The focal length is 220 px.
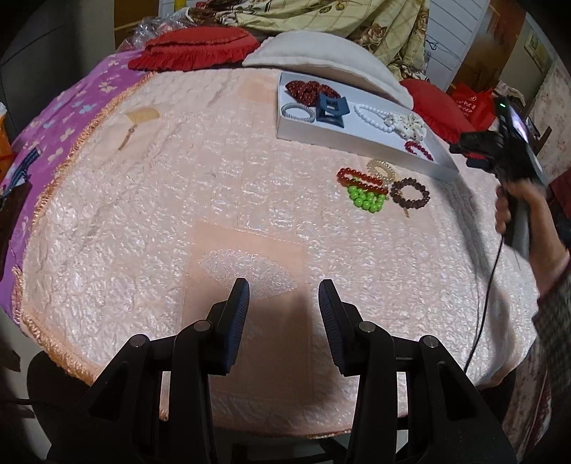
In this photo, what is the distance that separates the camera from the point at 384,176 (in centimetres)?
26.5

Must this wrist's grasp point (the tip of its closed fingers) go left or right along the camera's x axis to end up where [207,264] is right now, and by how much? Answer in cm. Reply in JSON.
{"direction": "left", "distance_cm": 5.8}

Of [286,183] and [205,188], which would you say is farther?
[286,183]

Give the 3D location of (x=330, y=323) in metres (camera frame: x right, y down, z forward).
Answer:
(0.021, 0.039, 0.089)

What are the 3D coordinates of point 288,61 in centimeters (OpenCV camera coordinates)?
(1.4, -38.7, 38.2)

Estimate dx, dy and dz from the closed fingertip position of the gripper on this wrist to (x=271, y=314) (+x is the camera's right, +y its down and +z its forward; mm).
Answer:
(-8, 25, 24)

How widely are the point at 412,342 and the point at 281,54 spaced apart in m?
0.547

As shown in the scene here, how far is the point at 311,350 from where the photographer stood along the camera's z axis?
14.5cm

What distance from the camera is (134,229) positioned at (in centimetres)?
16.4

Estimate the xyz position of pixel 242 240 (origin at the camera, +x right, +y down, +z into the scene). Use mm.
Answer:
(-34, 6, 182)

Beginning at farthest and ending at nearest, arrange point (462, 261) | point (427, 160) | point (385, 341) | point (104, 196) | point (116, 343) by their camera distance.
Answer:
point (427, 160) → point (462, 261) → point (104, 196) → point (116, 343) → point (385, 341)

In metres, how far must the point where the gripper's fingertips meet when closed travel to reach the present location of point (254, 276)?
0.043

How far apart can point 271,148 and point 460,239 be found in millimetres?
296

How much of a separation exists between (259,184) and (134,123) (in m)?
0.230

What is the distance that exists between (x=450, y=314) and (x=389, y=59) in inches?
44.33

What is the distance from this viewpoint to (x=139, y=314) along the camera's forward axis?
13.1 cm

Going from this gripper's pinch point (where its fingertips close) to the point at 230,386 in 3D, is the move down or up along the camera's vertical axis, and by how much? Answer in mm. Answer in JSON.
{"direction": "down", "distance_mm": 70}

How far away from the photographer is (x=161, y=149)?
22.0 cm

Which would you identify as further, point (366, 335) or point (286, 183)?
point (286, 183)

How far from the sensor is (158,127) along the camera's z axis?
9.49 inches

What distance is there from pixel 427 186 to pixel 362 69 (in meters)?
0.327

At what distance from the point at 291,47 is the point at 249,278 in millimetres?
510

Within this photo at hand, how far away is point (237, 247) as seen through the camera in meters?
0.178

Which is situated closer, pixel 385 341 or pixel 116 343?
pixel 385 341

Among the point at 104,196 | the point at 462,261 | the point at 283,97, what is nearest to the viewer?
the point at 104,196

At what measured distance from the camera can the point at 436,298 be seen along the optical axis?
188 mm

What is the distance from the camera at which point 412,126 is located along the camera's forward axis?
0.347m
